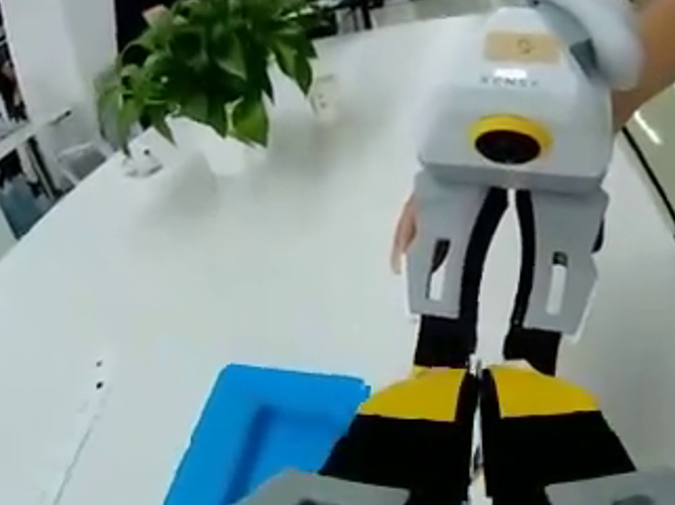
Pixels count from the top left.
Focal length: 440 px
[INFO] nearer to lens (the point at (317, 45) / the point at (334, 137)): The point at (334, 137)
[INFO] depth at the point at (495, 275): 40 centimeters
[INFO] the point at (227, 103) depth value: 62 centimeters
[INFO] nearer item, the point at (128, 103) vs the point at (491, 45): The point at (491, 45)
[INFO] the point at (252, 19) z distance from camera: 58 centimeters
